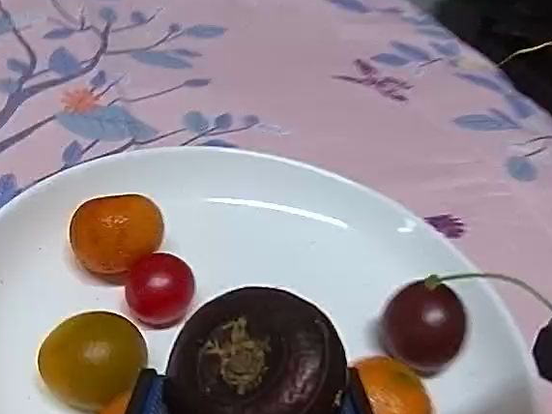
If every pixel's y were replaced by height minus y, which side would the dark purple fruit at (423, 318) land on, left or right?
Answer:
right
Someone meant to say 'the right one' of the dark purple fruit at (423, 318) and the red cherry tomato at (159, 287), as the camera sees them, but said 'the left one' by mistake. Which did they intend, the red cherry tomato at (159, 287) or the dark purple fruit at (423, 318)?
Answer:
the dark purple fruit
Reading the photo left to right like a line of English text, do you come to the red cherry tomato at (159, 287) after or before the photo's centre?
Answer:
before
